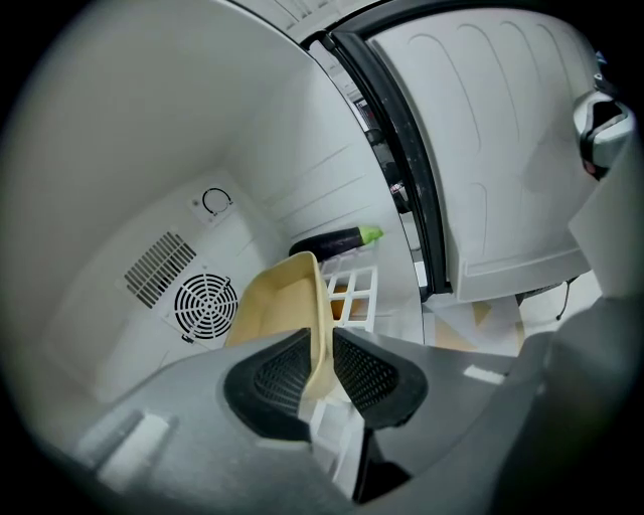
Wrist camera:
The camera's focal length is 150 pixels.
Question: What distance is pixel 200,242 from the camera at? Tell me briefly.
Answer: The z-distance from the camera to pixel 200,242 is 0.171 m.

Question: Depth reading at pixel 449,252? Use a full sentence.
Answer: In this image, the depth of pixel 449,252 is roughly 0.199 m.

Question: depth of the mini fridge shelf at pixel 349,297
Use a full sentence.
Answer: The camera is separated from the mini fridge shelf at pixel 349,297 by 0.167 m.

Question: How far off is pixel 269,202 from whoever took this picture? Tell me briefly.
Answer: Along the camera's viewing axis, pixel 269,202 is 0.237 m out.

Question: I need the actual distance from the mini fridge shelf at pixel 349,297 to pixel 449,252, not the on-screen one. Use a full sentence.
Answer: The vector from the mini fridge shelf at pixel 349,297 to pixel 449,252 has a length of 0.180 m.

